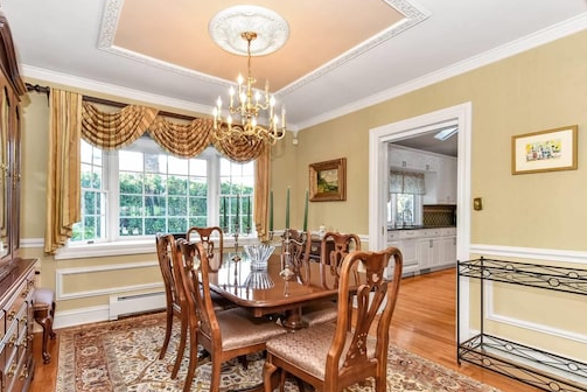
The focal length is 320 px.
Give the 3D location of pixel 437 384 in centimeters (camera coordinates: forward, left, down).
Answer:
(210, -95, 126)

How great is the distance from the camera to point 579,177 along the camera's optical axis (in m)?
2.30

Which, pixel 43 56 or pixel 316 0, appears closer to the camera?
pixel 316 0

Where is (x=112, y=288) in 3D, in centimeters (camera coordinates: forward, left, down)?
(318, 192, 98)

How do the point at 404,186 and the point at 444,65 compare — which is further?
the point at 404,186

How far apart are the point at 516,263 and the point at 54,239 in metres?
4.00

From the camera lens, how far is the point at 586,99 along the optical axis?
2305 millimetres

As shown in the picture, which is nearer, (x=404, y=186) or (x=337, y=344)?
(x=337, y=344)

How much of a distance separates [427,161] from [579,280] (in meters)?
4.61

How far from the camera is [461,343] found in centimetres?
267

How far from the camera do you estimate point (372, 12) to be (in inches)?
87.9

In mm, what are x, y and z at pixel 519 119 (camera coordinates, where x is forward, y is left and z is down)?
(2599, -1740, -581)

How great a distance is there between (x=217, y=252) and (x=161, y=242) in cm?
154

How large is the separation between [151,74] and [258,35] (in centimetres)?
132

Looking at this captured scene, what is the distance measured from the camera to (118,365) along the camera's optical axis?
219cm

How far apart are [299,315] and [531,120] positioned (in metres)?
2.28

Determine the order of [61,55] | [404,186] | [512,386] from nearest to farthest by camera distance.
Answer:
[512,386] → [61,55] → [404,186]

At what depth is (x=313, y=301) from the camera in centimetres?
176

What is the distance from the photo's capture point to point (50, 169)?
282 centimetres

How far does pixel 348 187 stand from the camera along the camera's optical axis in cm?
407

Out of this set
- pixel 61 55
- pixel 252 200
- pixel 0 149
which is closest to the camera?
pixel 0 149

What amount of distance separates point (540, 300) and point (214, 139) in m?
3.49

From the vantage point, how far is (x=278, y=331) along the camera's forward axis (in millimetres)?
1825
